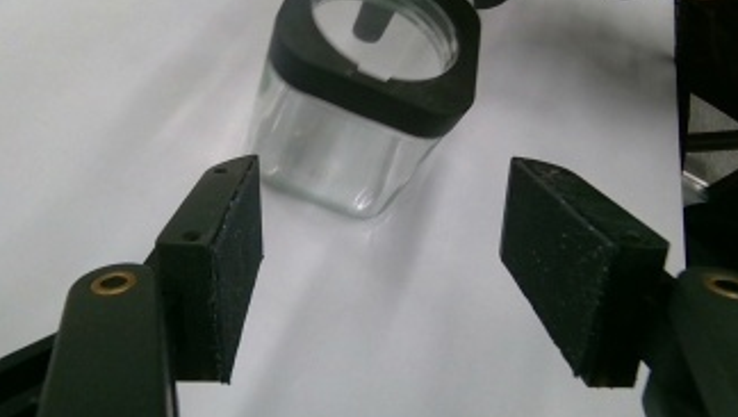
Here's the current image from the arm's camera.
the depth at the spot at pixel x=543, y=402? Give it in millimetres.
~217 mm
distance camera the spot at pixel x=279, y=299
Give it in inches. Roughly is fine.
~8 in
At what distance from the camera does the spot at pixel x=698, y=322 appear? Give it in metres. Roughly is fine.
~0.06 m
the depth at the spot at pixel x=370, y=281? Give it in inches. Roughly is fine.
~9 in
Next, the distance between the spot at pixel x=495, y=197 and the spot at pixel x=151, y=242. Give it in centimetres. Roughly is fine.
~17 cm
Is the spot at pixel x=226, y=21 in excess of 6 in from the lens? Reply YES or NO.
YES
